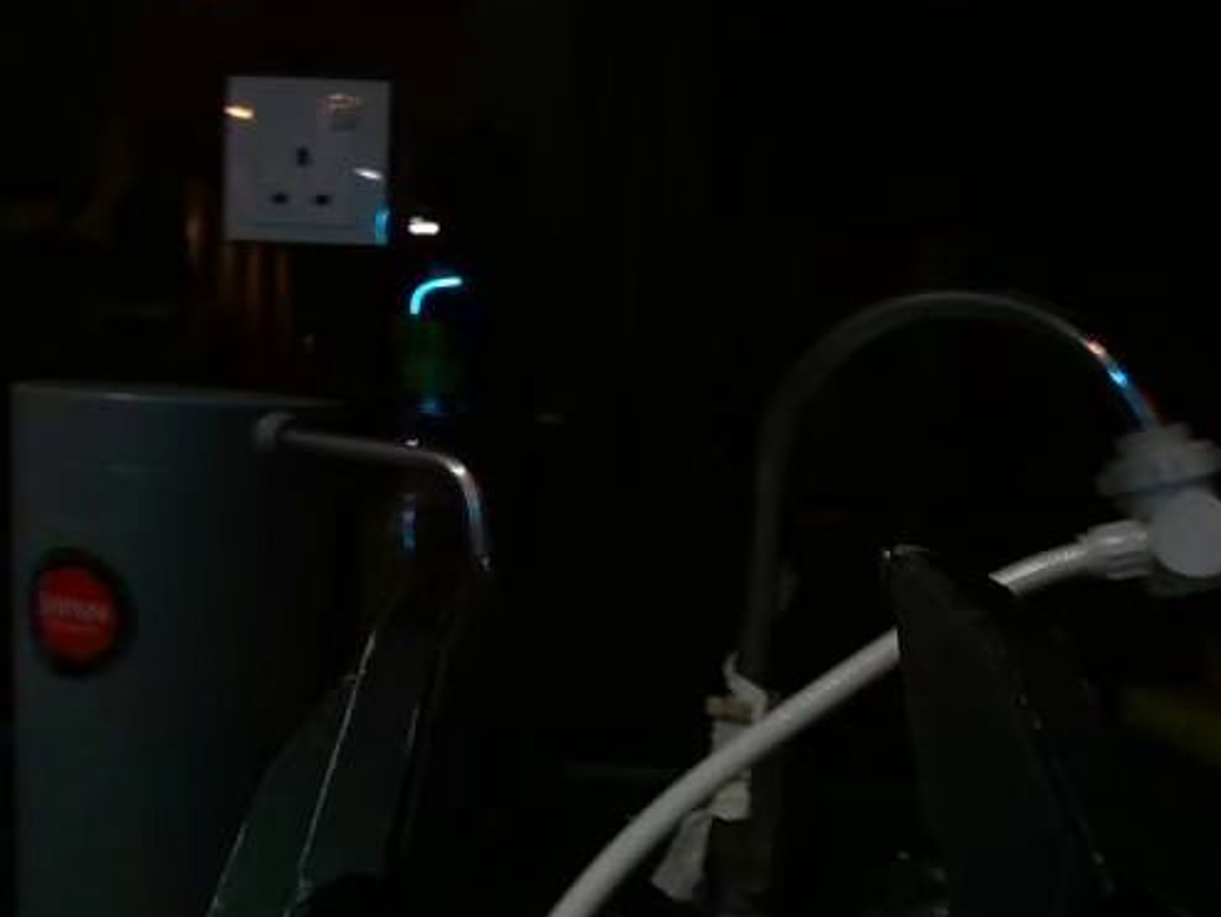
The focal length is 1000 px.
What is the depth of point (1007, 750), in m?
0.078
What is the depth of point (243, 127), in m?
0.491
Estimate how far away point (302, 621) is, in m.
0.399
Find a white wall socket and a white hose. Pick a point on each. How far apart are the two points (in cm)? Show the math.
White wall socket: at (307, 137), depth ~ 49.2 cm
White hose: at (1054, 564), depth ~ 35.2 cm
Offset across the image ~ 36.4 cm
Depth offset = 49.2 - 35.2 = 14.0 cm
Straight-line distance = sqrt(offset across the image**2 + depth offset**2) = sqrt(36.4**2 + 14.0**2) = 39.0 cm
